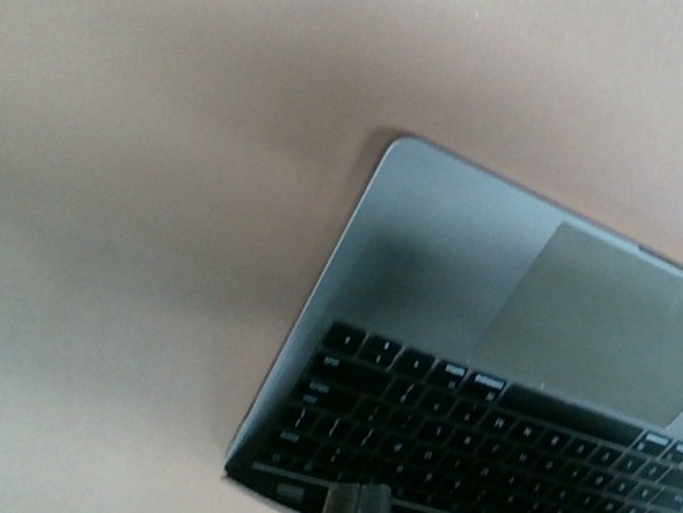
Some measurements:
What's the z-distance of the keyboard at column 499, row 447 from the camera? Reply in plain English.
33.9 centimetres, roughly.
Range to pixel column 362, row 162? Reply in plain English.
It's 26.0 centimetres away.
Which lies at the greater depth: pixel column 157, row 184 or pixel column 656, row 391? Reply in plain English.
Pixel column 656, row 391.
camera to pixel column 590, row 463 longer than camera to pixel column 41, row 87? (Y/N)
Y.
Guess how far pixel column 543, row 380 is from the lens. Reply in plain English.
Estimated at 31.6 centimetres.
Find the depth of pixel column 533, row 324. Reply in plain English.
29.8 centimetres, roughly.
